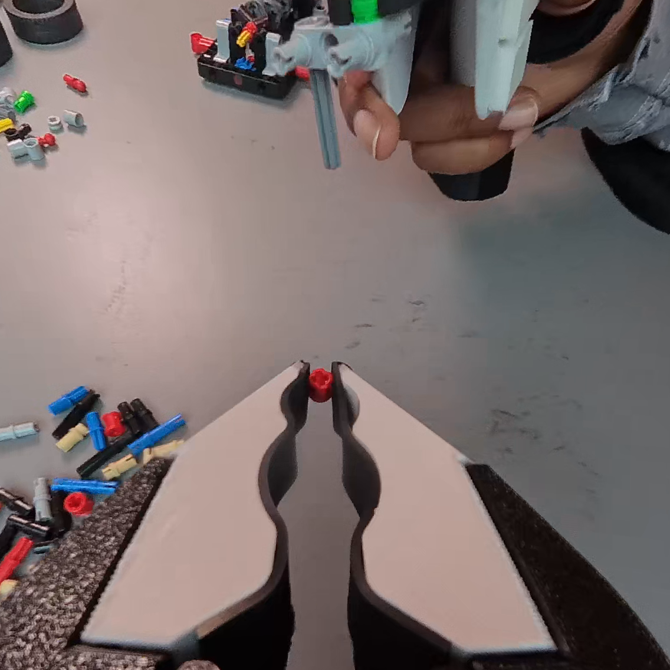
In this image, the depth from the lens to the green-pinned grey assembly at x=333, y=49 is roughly 110 millimetres.
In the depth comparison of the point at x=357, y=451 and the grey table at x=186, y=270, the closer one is the point at x=357, y=451.
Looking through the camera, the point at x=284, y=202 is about 274 millimetres away.
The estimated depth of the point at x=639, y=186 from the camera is 287 millimetres.
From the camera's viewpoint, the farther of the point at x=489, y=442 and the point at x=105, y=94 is the point at x=105, y=94.
